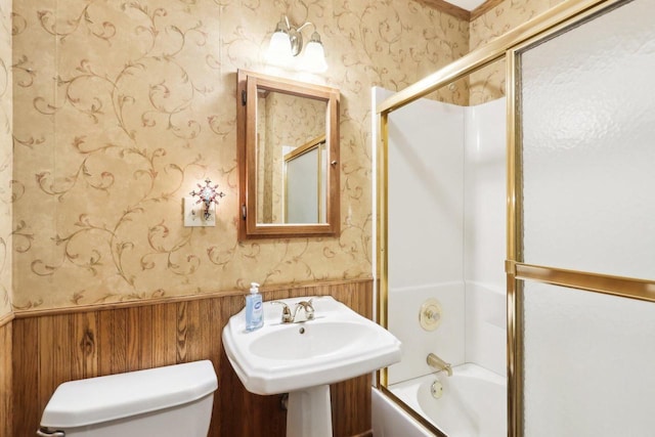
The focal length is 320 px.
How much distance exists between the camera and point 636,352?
3.21 feet

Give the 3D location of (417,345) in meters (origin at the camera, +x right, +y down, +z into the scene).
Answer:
(0.50, 0.70, 1.76)

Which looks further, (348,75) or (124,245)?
(348,75)

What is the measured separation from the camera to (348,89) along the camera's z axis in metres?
1.59

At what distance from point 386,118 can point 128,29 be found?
1.16 meters

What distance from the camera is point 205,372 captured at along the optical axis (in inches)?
44.6

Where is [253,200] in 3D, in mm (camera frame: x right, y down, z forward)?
(-312, -78, 1336)

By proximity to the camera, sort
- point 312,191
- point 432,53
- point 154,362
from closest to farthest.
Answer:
point 154,362
point 312,191
point 432,53

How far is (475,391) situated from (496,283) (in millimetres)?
593

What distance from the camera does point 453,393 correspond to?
67.9 inches

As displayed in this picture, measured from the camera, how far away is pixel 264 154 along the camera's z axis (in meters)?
1.38

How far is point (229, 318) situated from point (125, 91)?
951 millimetres

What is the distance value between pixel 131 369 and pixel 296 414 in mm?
625

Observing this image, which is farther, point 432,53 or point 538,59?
point 432,53

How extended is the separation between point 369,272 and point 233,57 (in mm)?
1186

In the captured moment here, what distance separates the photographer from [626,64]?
89 centimetres

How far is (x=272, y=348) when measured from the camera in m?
1.23

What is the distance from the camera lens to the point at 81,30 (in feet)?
3.63

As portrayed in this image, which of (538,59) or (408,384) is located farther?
(408,384)

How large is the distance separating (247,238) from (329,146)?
1.89 ft

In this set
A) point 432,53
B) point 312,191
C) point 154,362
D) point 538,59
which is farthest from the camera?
point 432,53

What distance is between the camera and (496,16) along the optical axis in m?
1.88

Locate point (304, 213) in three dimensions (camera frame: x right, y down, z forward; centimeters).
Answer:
(-11, -2, 147)
